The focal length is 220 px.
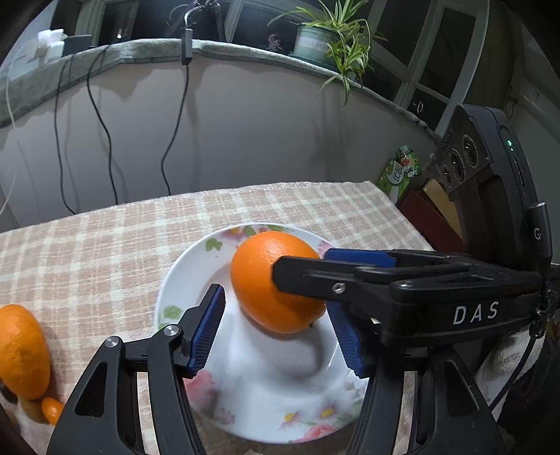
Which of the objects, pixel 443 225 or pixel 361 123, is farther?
pixel 443 225

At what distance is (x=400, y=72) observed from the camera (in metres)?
1.19

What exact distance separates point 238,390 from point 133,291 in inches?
4.58

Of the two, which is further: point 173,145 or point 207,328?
point 173,145

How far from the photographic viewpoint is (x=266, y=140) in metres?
0.45

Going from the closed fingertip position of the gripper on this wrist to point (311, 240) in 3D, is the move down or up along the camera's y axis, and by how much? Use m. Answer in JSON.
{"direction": "up", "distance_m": 0.027}

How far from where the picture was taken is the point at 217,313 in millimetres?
103

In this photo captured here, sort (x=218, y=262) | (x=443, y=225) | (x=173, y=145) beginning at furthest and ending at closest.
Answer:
(x=443, y=225) > (x=173, y=145) > (x=218, y=262)

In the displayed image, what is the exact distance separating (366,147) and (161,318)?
0.70 metres

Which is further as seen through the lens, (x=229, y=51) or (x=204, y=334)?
(x=229, y=51)

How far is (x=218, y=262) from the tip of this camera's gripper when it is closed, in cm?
6.1

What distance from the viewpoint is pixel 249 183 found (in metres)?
0.52

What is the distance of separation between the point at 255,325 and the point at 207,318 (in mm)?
80

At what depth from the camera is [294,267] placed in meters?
0.10

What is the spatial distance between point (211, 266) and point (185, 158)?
316 millimetres

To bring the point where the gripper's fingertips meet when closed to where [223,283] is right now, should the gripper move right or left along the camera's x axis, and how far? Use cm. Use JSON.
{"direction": "left", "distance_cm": 4.2}

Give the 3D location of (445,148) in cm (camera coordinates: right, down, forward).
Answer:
(11.9, -5.9, 10.9)

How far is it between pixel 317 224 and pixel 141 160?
345mm

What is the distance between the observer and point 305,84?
0.38 meters

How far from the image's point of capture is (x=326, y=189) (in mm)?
348

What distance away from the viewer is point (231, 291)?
0.17 metres

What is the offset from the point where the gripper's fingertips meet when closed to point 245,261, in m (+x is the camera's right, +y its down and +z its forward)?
(-0.018, -0.017, 0.002)

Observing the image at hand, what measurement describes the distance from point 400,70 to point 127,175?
198.6 cm

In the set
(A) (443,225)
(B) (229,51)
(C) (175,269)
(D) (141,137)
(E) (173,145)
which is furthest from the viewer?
(A) (443,225)

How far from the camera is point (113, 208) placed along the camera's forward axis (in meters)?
0.20

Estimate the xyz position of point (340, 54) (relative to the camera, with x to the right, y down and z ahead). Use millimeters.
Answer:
(116, -320, 274)

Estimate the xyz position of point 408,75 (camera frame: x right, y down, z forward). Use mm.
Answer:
(1157, -1373, 1226)
